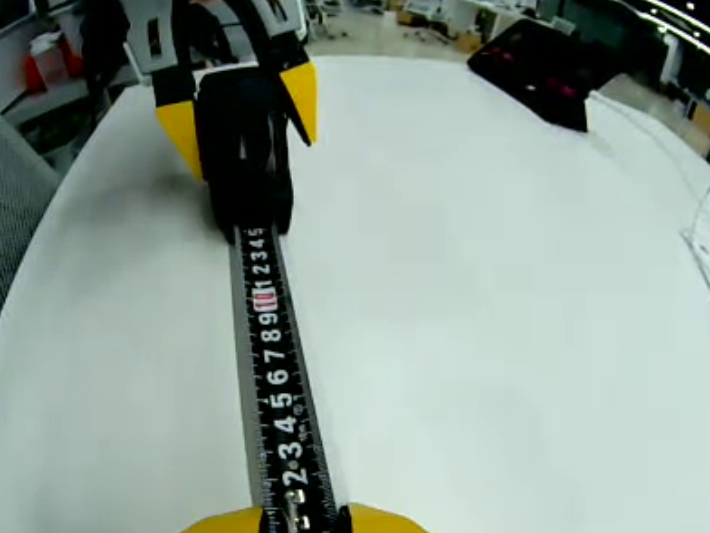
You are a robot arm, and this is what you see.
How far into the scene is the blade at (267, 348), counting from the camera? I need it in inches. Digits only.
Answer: 6.0
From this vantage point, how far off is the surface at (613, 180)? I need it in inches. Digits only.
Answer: 13.2
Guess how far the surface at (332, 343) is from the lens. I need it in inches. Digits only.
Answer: 6.7
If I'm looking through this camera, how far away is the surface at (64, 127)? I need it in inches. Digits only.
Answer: 40.5
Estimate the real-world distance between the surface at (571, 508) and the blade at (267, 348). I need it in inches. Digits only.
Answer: 6.0
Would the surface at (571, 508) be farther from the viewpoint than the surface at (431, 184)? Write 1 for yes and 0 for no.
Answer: 0
